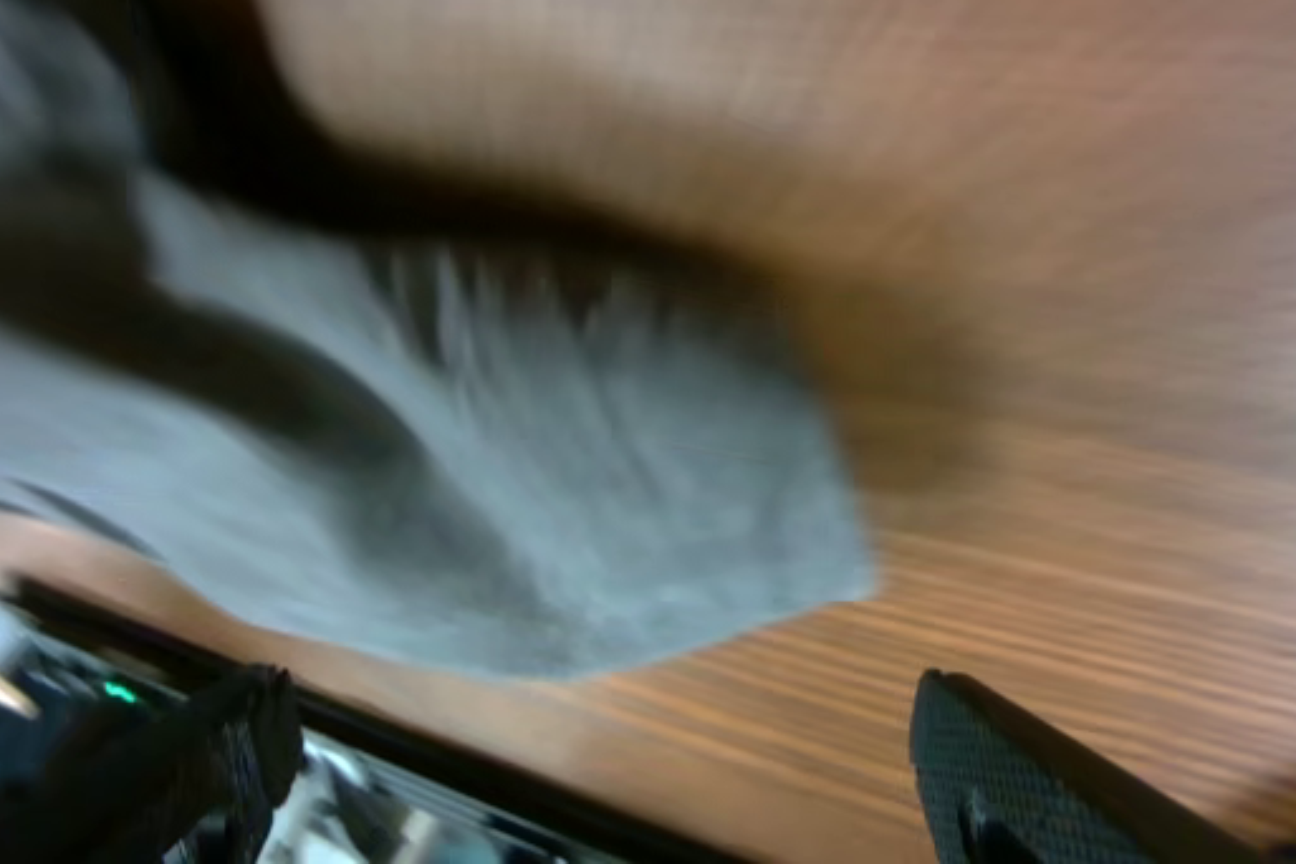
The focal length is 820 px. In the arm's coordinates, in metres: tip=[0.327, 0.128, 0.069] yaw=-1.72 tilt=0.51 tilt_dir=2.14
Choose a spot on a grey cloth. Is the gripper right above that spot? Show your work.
Grey cloth: pixel (183, 357)
Going straight down, the gripper lands at: (773, 326)
Error right in the picture ≈ -0.129 m
Error up in the picture ≈ -0.030 m
Picture right, in the arm's axes = (cos(yaw), sin(yaw)) = (cos(-1.72), sin(-1.72)) = (-0.149, -0.989)
Picture up, in the arm's axes = (-sin(yaw), cos(yaw)) = (0.989, -0.149)
Move = error right × picture right + error up × picture up = -0.129 × (-0.149, -0.989) + (-0.030) × (0.989, -0.149) = (-0.010, 0.132) m
New position = tip + move = (0.327, 0.128) + (-0.010, 0.132) = (0.317, 0.260) m
Length of the move = √((-0.010)² + 0.132²) = 0.132 m
Lined up (within 0.02 m)? 0.132 ≥ 0.02, so no
